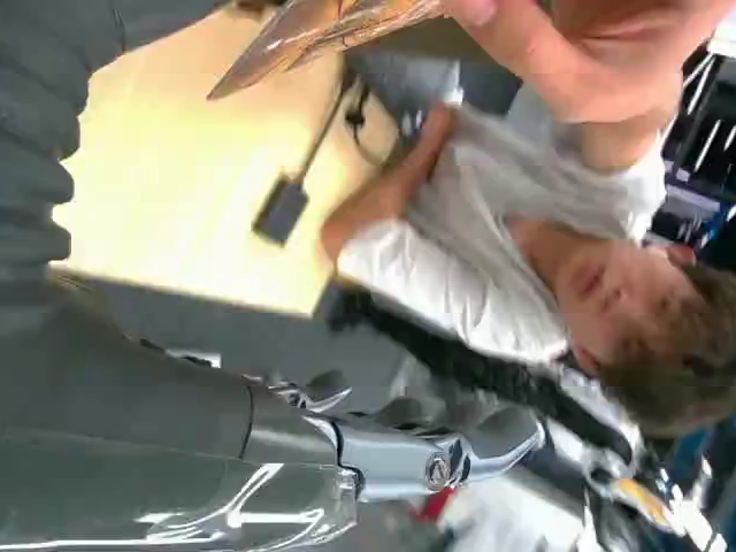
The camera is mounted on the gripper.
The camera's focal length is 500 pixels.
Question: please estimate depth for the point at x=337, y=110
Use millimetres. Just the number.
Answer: 579

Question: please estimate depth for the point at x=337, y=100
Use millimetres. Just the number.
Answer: 573

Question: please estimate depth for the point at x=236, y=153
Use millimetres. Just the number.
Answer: 489

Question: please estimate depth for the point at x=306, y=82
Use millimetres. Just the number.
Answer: 520

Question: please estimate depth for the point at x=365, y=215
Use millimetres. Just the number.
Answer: 656

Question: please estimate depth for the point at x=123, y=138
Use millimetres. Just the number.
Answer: 389

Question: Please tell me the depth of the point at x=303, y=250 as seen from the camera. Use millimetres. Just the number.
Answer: 664

